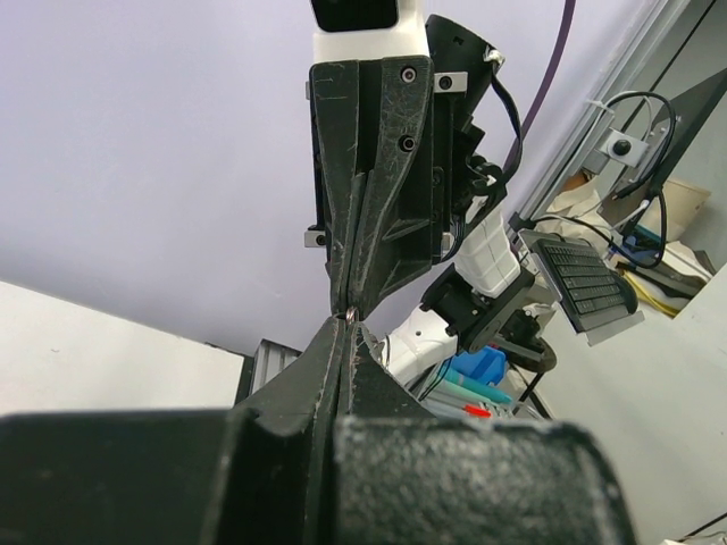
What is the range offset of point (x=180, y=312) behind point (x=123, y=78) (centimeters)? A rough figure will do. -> by 17cm
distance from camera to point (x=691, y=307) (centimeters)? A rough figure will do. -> The depth is 218cm.
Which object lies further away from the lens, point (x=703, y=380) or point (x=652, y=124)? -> Looks like point (x=703, y=380).
